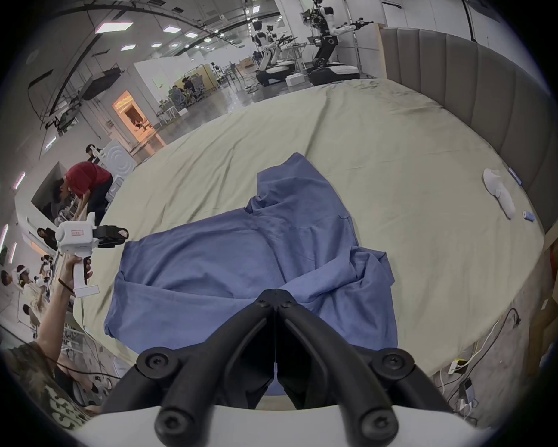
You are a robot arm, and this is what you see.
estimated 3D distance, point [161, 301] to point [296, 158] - 42.4 centimeters.
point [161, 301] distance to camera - 26.7 centimeters.
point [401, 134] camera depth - 34.8 centimeters.
